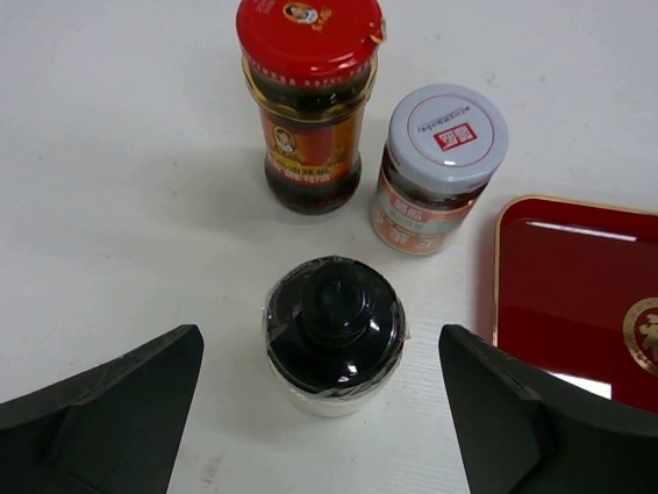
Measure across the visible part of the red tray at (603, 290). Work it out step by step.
Actual span ≈ 11.9 cm
Edges: (596, 380), (623, 210)
Apparent span = √((623 - 596)² + (380 - 210)²) = 172 px
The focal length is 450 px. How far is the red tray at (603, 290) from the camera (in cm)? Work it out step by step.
Depth = focal length × actual span / apparent span = 450 × 11.9 / 172 = 31.1 cm
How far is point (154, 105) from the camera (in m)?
0.344
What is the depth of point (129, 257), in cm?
30.2
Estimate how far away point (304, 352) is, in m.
0.170
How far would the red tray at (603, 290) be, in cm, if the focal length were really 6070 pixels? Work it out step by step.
Depth = focal length × actual span / apparent span = 6070 × 11.9 / 172 = 420.0 cm
